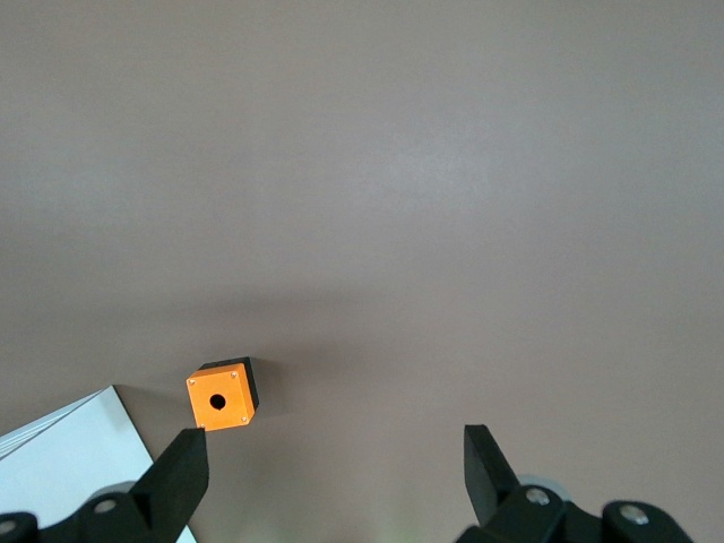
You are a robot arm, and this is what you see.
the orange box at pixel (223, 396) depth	59.0 cm
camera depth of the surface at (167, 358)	65.2 cm
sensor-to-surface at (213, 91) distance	60.2 cm
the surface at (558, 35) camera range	58.8 cm
